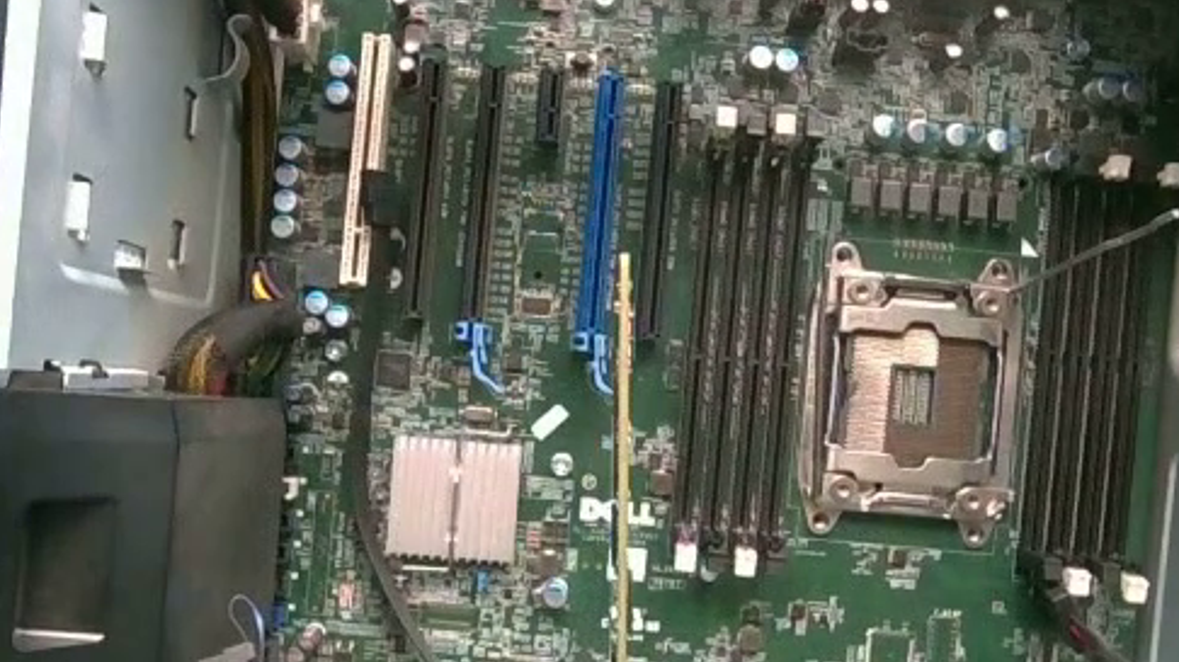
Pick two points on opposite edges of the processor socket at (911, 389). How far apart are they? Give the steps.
Real size ≈ 8.3 cm
Edge pixels: (904, 513), (918, 276)
Size in the image = √((918 - 904)² + (513 - 276)²) = 237 px
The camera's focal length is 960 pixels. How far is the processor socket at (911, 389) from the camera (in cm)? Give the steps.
Distance from the camera = focal length · real size / size in the image = 960 · 8.3 / 237 = 33.6 cm
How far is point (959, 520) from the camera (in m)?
0.336
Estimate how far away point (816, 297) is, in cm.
33.7
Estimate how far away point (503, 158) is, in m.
0.337
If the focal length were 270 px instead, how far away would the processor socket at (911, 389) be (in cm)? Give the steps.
Distance from the camera = focal length · real size / size in the image = 270 · 8.3 / 237 = 9.5 cm
